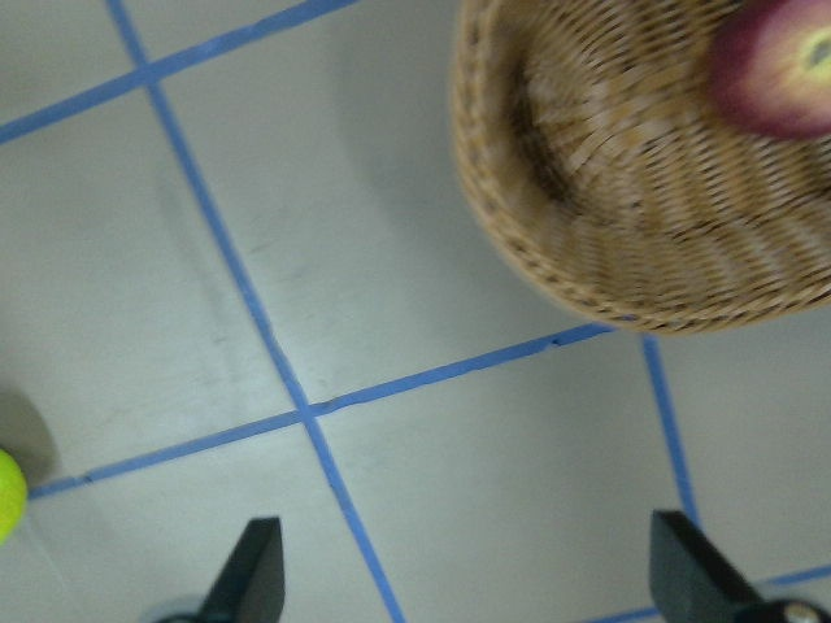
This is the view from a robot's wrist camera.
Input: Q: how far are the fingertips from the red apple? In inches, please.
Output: 10 inches.
